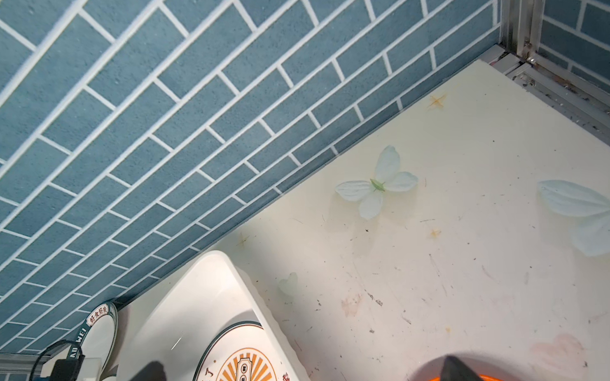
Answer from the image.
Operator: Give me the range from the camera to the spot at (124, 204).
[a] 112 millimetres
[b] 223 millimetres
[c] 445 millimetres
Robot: [c]
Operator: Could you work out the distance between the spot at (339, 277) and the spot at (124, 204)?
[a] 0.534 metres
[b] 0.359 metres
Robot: [b]
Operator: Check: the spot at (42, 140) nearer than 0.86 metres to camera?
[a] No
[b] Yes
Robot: [b]
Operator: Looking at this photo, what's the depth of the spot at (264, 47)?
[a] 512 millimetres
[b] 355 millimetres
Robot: [b]
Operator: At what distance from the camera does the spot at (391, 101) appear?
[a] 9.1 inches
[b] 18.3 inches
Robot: [b]
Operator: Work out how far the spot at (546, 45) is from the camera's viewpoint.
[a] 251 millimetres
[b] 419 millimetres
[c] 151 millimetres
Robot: [b]
